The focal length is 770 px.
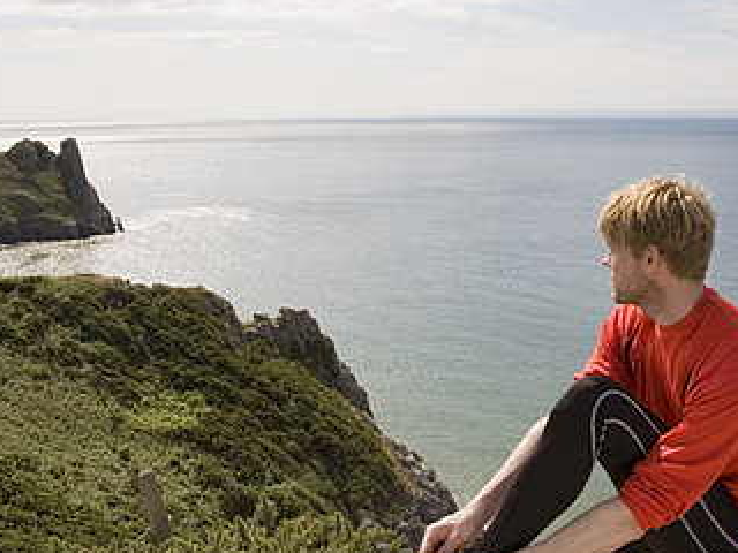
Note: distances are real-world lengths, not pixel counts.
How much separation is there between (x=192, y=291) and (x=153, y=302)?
2.31 m

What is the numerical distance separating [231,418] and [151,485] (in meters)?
17.9

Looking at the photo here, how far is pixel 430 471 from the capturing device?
3315cm

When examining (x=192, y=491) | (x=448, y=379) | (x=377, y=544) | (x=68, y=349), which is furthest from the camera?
(x=448, y=379)

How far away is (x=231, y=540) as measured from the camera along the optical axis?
335 inches

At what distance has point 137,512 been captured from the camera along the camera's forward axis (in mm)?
21490

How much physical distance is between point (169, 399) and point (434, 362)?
79.0ft

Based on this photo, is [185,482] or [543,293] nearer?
[185,482]

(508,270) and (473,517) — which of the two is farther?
(508,270)

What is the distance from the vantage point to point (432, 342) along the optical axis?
181 feet

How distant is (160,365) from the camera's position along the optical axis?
32.2 m

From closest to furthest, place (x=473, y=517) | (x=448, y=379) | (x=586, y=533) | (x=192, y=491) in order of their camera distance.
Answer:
(x=586, y=533) < (x=473, y=517) < (x=192, y=491) < (x=448, y=379)

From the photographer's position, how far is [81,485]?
2230cm

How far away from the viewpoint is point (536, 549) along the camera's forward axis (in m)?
3.65

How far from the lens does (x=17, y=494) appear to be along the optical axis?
20.4 meters

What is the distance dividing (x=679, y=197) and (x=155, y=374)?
30.1 meters

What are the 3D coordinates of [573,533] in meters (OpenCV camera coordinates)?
(0.94, 1.19, 3.59)

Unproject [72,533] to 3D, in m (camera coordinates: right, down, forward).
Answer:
(-7.44, 6.45, 19.08)

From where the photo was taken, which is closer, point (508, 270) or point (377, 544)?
point (377, 544)

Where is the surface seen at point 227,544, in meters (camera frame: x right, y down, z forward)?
(-1.55, 2.93, 8.35)

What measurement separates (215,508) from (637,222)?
21.9m

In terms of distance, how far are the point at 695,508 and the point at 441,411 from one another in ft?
130

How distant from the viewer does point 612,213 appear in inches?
149
